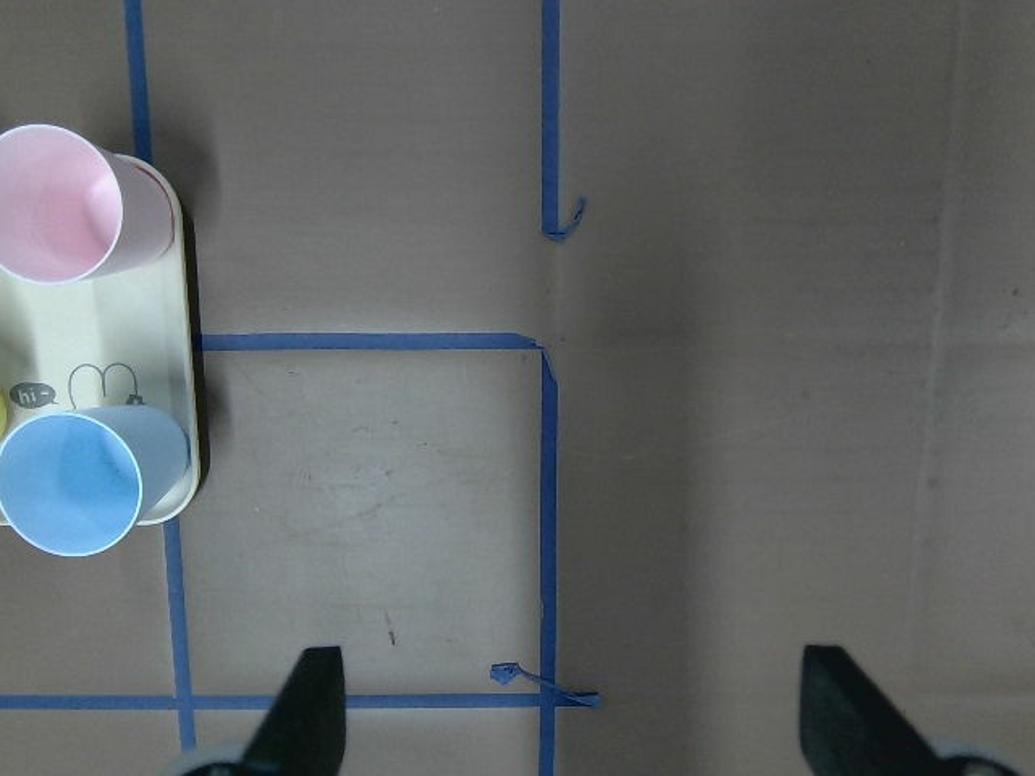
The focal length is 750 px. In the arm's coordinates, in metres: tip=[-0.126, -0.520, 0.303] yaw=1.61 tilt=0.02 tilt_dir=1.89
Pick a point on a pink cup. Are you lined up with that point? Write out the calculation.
Pink cup: pixel (57, 201)
Where the gripper would land: (536, 429)
Error right in the image: about -0.269 m
Error up in the image: about 0.143 m
Image right, in the arm's axes = (cos(yaw), sin(yaw)) = (cos(1.61), sin(1.61)) = (-0.039, 0.999)
Image up, in the arm's axes = (-sin(yaw), cos(yaw)) = (-0.999, -0.039)
Move = error right * image right + error up * image up = -0.269 * (-0.039, 0.999) + 0.143 * (-0.999, -0.039) = (-0.132, -0.274) m
Target = tip + move = (-0.126, -0.520) + (-0.132, -0.274) = (-0.258, -0.794) m
Length of the move = sqrt((-0.132)^2 + (-0.274)^2) = 0.304 m
Lined up (within 0.02 m)? 0.304 >= 0.02, so no
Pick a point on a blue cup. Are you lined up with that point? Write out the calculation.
Blue cup: pixel (73, 482)
Where the gripper would land: (536, 429)
Error right in the image: about -0.271 m
Error up in the image: about -0.018 m
Image right, in the arm's axes = (cos(yaw), sin(yaw)) = (cos(1.61), sin(1.61)) = (-0.039, 0.999)
Image up, in the arm's axes = (-sin(yaw), cos(yaw)) = (-0.999, -0.039)
Move = error right * image right + error up * image up = -0.271 * (-0.039, 0.999) + (-0.018) * (-0.999, -0.039) = (0.029, -0.270) m
Target = tip + move = (-0.126, -0.520) + (0.029, -0.270) = (-0.097, -0.790) m
Length of the move = sqrt(0.029^2 + (-0.270)^2) = 0.272 m
Lined up (within 0.02 m)? 0.272 >= 0.02, so no
